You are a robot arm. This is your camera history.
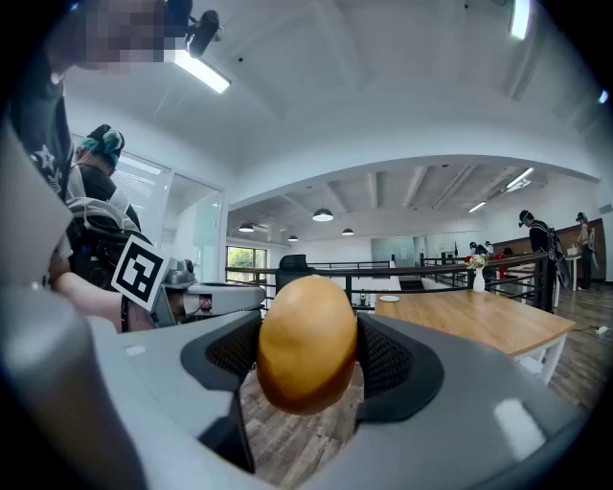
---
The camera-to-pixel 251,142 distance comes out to 2.51 metres.
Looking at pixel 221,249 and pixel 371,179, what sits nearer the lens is pixel 221,249.
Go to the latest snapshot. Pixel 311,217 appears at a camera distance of 7.52 metres.
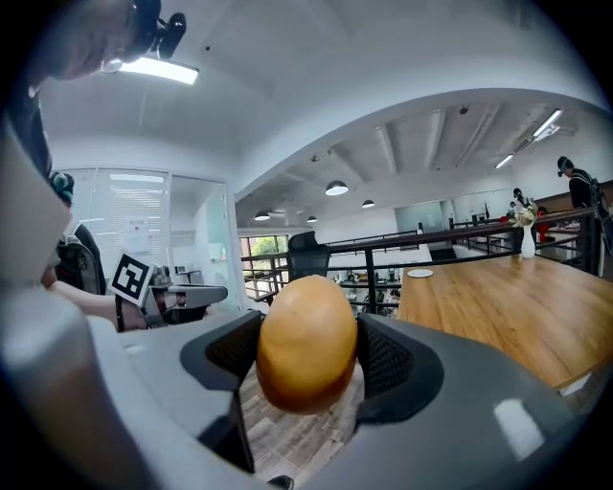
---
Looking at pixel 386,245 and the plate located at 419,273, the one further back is pixel 386,245.
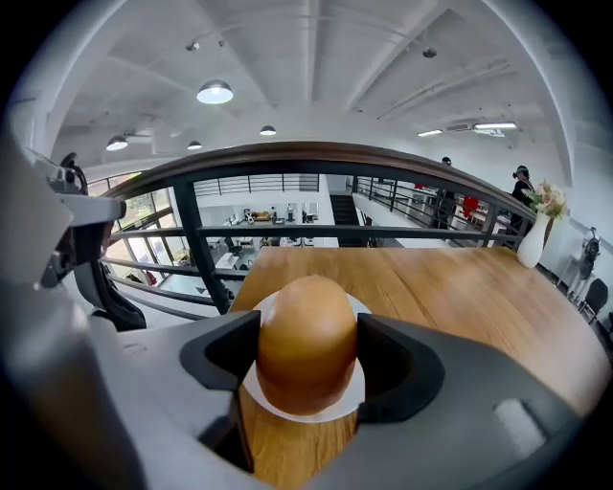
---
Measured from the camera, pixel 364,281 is 0.22 metres away.
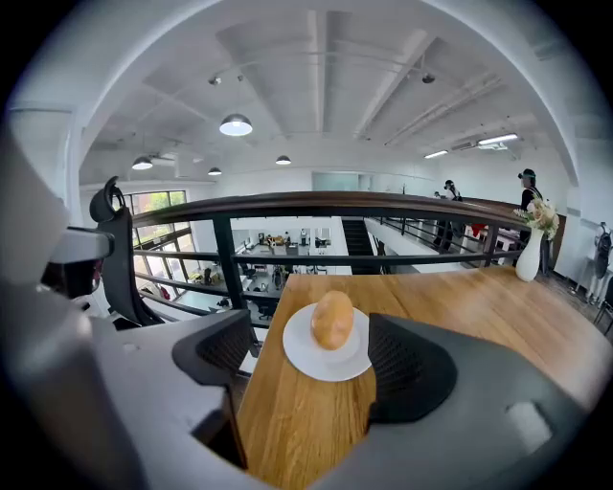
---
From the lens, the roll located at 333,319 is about 0.18 metres away.
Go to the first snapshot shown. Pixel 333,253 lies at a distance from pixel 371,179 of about 3.97 metres.
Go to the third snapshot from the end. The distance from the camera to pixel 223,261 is 2.27 metres.
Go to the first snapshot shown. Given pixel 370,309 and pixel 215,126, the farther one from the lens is pixel 215,126.
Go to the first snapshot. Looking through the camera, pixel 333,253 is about 7.13 metres away.
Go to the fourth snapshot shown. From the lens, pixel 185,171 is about 3.38 metres away.
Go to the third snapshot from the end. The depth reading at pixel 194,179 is 1.85 metres.
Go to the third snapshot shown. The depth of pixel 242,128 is 4.30 metres.
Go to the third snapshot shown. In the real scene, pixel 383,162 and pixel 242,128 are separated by 6.30 metres, point to point.
